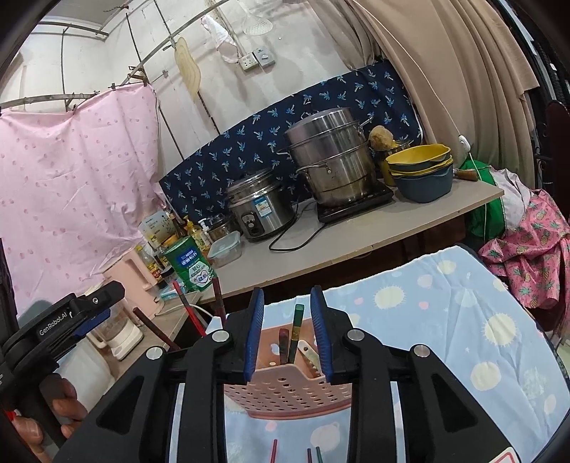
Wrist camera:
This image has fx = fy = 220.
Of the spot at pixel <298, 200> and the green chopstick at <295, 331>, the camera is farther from the spot at pixel <298, 200>.
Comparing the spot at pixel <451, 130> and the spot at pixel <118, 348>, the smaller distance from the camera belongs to the spot at pixel <118, 348>.
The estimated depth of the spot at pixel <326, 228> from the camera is 75.1 cm.
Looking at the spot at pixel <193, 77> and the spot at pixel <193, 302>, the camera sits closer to the spot at pixel <193, 302>.
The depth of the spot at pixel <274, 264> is 68.2 cm.
